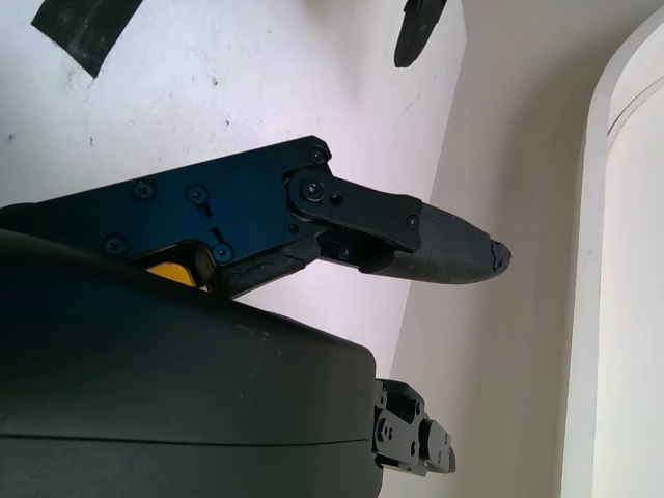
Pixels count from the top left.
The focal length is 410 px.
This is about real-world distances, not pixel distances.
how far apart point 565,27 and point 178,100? 109.9 centimeters.
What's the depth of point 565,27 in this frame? 99.0 centimeters.
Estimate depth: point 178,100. 22.8 centimeters.
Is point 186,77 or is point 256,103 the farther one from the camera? Point 256,103.
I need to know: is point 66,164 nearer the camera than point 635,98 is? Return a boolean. True
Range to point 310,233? 9.2 centimeters.
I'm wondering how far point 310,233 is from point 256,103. 22.9 centimeters.
